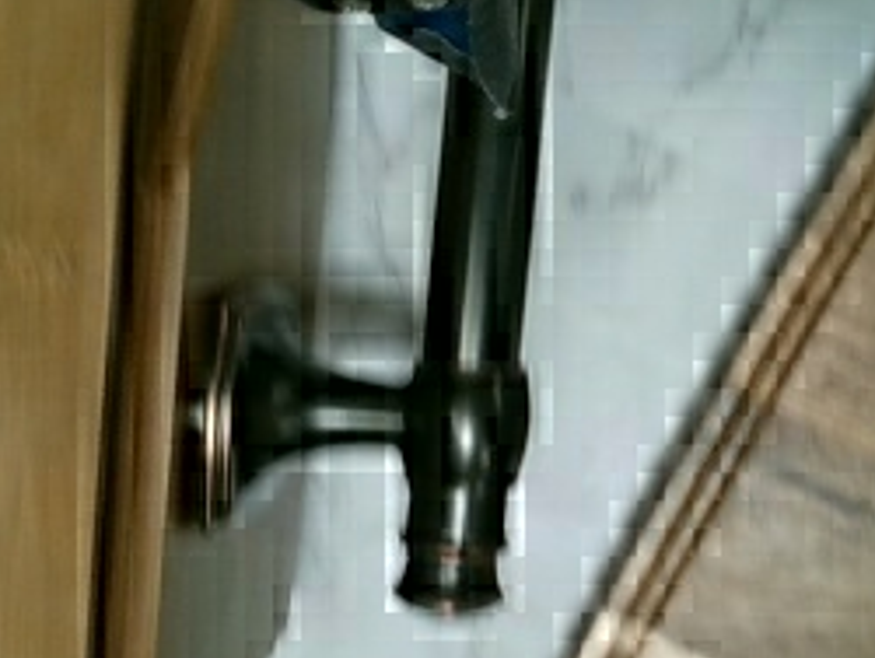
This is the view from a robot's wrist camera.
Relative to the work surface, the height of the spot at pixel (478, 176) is 7.9 cm.
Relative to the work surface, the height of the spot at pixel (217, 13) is 9.7 cm.
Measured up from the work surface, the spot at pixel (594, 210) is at 0.0 cm.
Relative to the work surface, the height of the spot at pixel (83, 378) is 12.5 cm.
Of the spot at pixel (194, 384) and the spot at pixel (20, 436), the spot at pixel (20, 436) is higher.
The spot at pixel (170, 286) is 11.1 cm above the work surface.
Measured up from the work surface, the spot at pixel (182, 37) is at 10.4 cm.
